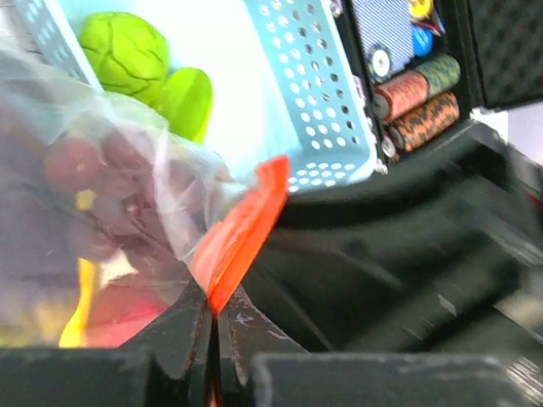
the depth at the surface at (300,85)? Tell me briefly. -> 42 centimetres, roughly.
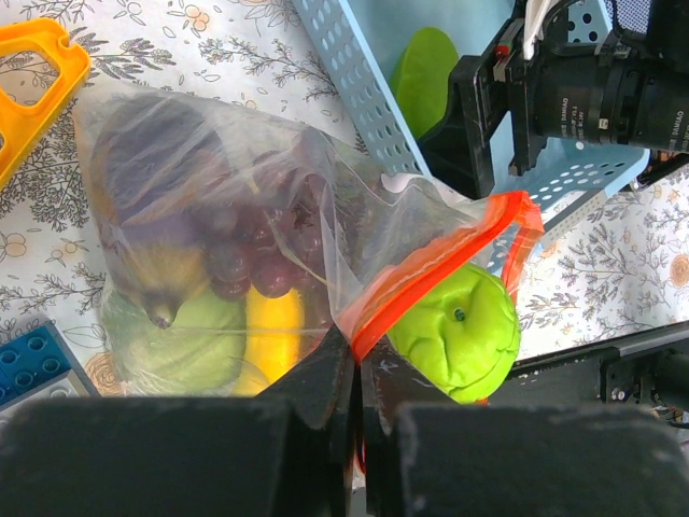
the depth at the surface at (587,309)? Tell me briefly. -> 49 centimetres, roughly.
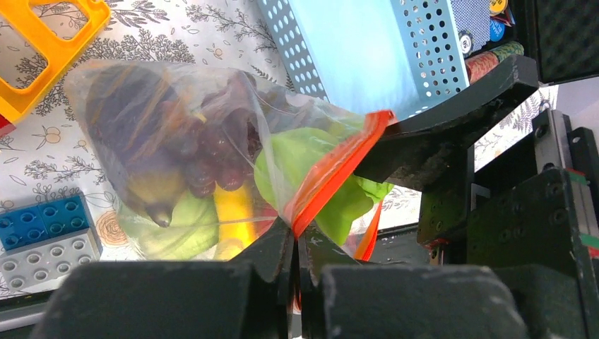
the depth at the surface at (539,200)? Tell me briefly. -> 11 centimetres, roughly.
